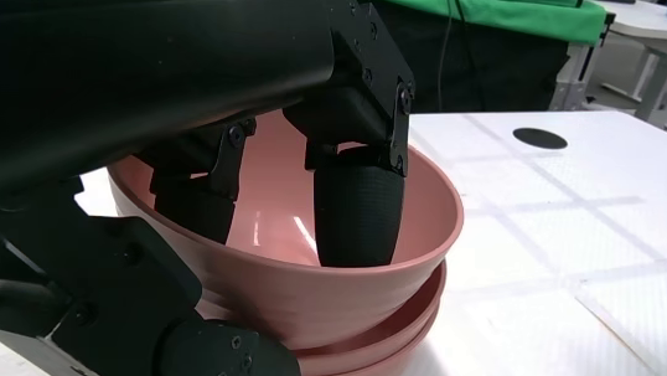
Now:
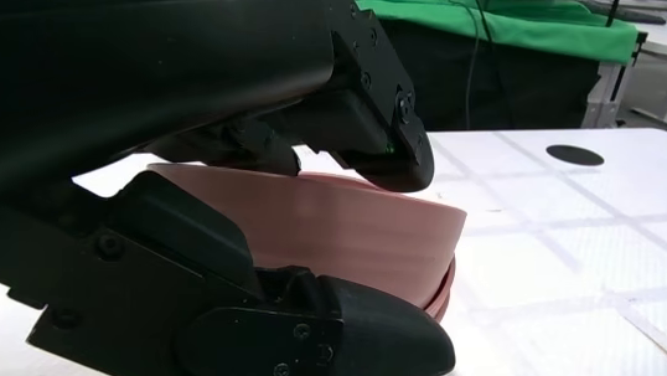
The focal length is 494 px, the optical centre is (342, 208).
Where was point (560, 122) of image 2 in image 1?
[529, 102]
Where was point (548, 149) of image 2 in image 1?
[515, 132]
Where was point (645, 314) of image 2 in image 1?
[594, 294]
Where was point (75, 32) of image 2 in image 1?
on the gripper
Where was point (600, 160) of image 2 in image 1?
[564, 143]
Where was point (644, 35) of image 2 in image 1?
[612, 16]
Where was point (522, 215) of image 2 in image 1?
[486, 198]
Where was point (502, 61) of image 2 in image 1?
[474, 40]
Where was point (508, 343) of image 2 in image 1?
[468, 323]
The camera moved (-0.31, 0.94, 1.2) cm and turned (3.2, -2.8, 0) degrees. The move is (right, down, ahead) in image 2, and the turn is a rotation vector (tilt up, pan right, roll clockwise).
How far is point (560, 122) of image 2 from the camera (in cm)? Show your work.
Same point in image 1: (529, 102)
Lens distortion: small
Without the rotation = (529, 102) rotated by (-3.2, 2.8, 0) degrees = (555, 129)
Shift in y = 129 - 122 = 7 px, too small to triangulate
Estimated depth ≈ 95.9 cm
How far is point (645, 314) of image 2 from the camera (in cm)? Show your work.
Same point in image 1: (594, 294)
Lens distortion: small
Without the rotation = (594, 294) rotated by (-3.2, 2.8, 0) degrees = (628, 325)
Shift in x = 628 - 645 = -17 px
Pixels from centre = 628 - 342 = 286 px
Depth = (focal length × move right - pixels from centre × move ahead) / shift = (494 × (-0.31) - 286 × 1.2) / (-17) = (-153.14 - 343.2) / (-17) = -496.34 / (-17) = 29.2 cm
